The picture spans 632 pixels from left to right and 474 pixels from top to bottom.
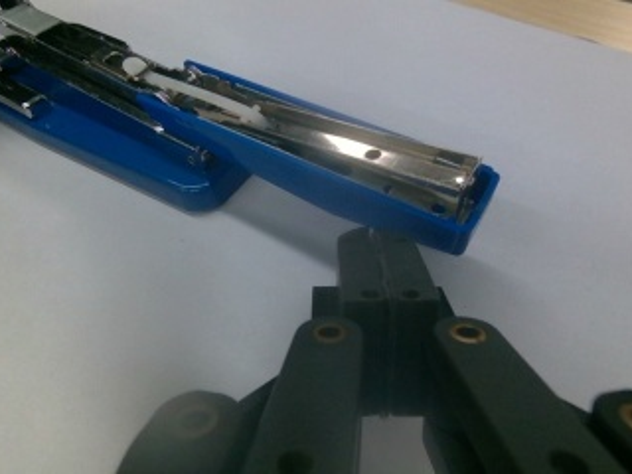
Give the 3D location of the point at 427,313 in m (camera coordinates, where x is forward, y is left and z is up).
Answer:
(0.073, -0.019, -0.013)

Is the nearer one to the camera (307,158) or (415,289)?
(415,289)

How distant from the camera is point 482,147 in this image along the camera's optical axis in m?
0.165

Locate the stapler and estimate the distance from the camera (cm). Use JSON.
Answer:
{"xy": [350, 149], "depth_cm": 11.6}

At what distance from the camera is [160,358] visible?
122 millimetres

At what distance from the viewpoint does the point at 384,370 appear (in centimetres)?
7.4

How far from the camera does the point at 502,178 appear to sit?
155 millimetres

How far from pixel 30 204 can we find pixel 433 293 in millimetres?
151

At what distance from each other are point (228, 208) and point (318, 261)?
0.130 ft

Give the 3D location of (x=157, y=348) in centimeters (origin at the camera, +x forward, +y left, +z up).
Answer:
(12.4, 4.5, -3.2)

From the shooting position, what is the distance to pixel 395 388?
73 millimetres

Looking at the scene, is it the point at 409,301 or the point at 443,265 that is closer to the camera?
the point at 409,301

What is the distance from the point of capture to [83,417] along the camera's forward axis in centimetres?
11.4

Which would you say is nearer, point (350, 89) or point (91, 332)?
point (91, 332)

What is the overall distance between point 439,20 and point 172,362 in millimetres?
207

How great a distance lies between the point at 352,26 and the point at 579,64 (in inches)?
4.37

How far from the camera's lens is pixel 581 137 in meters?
0.166

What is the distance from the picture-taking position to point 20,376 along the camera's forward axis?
0.397ft
